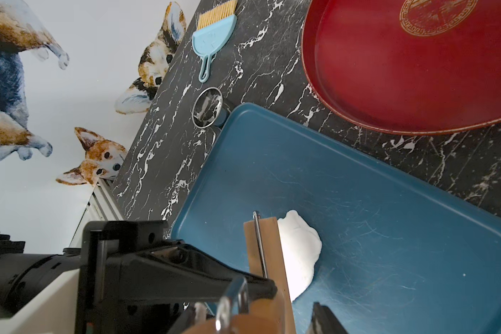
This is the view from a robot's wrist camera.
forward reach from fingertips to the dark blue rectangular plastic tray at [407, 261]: 114 mm
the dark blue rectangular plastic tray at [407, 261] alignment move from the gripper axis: Right 144 mm / down 81 mm
